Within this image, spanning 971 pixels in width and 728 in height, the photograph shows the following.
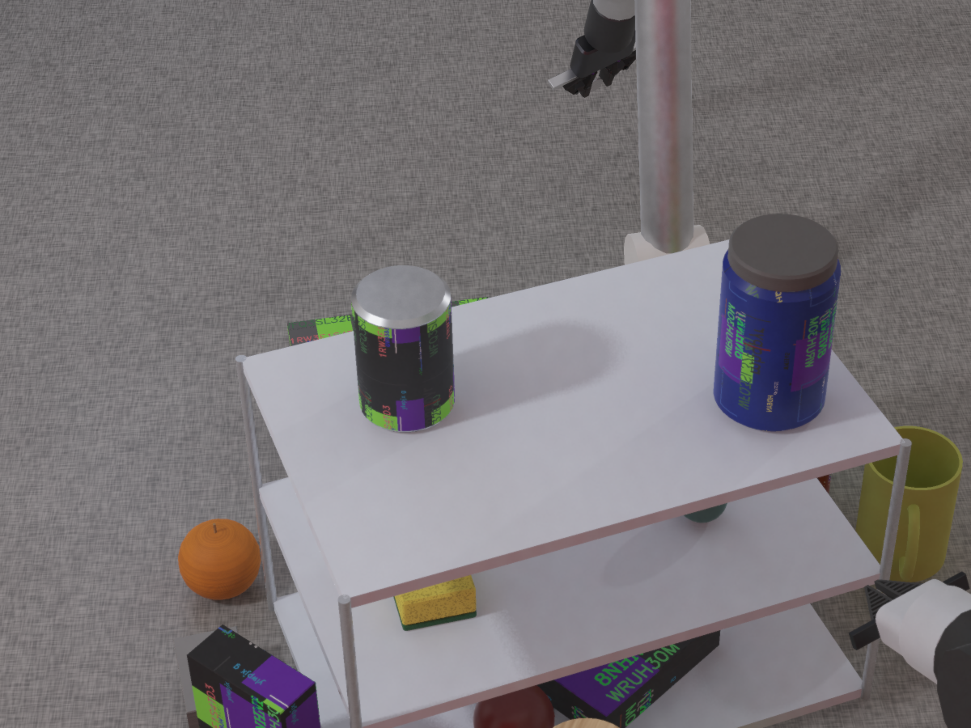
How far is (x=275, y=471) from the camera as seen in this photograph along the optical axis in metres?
1.90

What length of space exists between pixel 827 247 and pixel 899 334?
643 millimetres

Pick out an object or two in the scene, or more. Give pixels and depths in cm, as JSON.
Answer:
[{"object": "can", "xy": [404, 348], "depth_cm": 144.8}, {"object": "jar", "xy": [776, 322], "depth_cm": 142.5}]

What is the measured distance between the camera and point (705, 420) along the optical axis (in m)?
1.51

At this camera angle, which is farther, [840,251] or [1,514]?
[840,251]

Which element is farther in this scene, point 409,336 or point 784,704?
point 784,704

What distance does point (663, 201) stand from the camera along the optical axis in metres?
1.93

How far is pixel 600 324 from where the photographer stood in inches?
63.09

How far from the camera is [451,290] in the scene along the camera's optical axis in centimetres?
211.2

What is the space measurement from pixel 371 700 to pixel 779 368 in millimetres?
394

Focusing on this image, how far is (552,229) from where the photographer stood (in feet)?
7.20

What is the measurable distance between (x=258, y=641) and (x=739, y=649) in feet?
1.38

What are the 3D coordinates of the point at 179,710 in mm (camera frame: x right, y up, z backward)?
(-260, -294, -1678)

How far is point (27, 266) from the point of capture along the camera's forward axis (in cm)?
215.9

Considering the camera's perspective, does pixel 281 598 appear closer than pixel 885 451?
No

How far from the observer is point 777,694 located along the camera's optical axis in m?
1.66

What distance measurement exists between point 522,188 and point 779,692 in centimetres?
78.4

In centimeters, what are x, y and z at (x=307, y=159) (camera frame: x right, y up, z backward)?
(-20.8, 23.8, -230.7)
